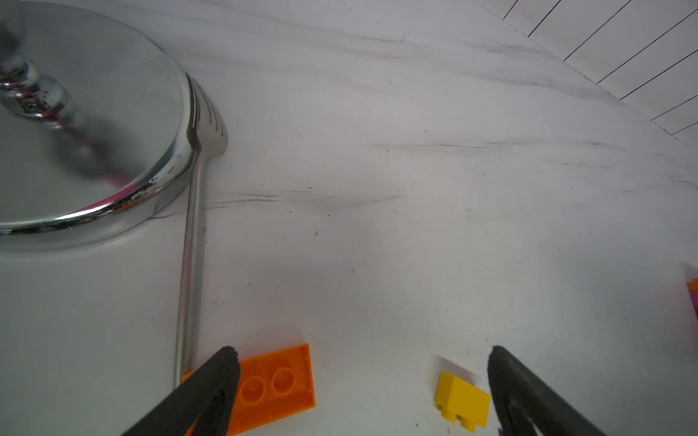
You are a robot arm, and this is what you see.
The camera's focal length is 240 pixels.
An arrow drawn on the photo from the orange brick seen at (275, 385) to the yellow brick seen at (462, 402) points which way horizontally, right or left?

right

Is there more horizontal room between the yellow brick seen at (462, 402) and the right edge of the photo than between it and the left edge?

no

